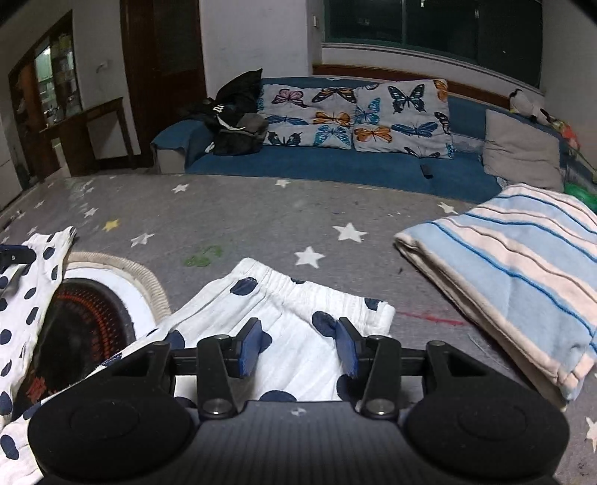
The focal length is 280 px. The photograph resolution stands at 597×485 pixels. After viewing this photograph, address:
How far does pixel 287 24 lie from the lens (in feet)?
4.414

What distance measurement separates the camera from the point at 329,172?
1.153m

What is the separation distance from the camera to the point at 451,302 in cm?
18.2

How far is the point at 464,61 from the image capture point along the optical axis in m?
1.638

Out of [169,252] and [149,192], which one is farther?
[149,192]

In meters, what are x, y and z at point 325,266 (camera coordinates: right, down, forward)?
(0.021, 0.008, 0.216)

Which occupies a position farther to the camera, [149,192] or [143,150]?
[143,150]

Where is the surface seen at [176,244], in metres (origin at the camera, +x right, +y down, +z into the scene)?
(-0.117, -0.012, 0.246)

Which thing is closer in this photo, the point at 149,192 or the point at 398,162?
the point at 149,192

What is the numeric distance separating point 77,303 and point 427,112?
169.4cm

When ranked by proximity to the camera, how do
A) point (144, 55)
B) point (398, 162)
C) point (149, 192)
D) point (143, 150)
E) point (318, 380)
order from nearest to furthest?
point (318, 380), point (149, 192), point (398, 162), point (144, 55), point (143, 150)

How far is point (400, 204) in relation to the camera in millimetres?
289

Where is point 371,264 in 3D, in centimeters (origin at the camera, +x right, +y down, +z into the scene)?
(5.8, 0.6, 21.7)

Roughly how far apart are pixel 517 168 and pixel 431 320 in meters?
1.674

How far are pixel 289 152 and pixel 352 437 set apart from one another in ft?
4.651

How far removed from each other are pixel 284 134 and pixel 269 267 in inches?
54.83

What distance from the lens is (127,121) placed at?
203.4 centimetres

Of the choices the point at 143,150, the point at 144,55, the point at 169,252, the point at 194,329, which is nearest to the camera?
the point at 194,329

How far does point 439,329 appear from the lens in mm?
165

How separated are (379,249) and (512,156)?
1673 mm

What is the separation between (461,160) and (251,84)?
53.91 inches

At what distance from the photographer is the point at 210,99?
1.442 m

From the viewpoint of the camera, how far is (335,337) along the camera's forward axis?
0.482ft
